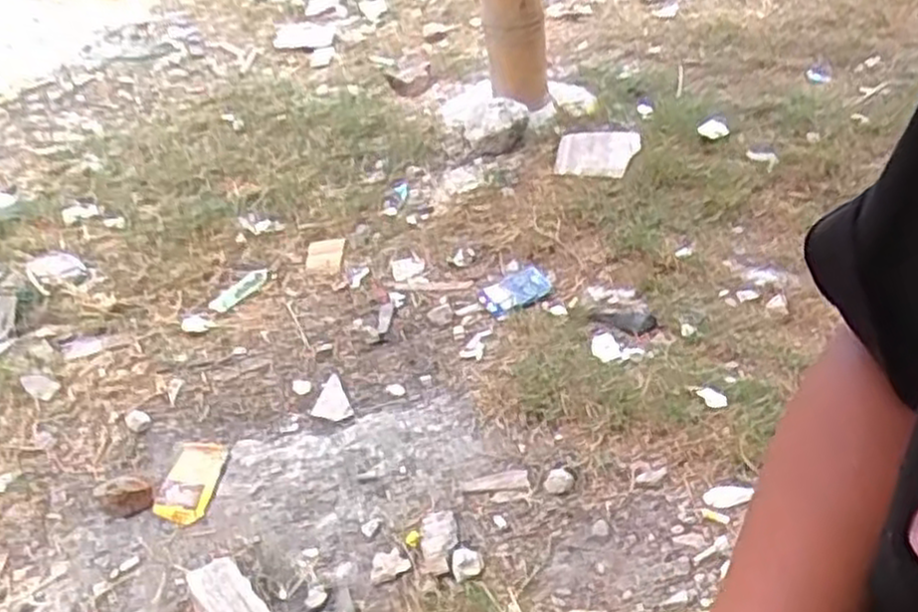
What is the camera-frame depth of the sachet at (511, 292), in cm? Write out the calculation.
Edge pixels: (483, 305), (549, 277)
Physical size parallel to the image plane ~ 11.1 cm
Apparent size = sqrt((549 - 483)**2 + (305 - 277)**2) = 72 px
Focal length ~ 800 px
Depth = focal length * physical size / apparent size = 800 * 11.1 / 72 = 123.3 cm
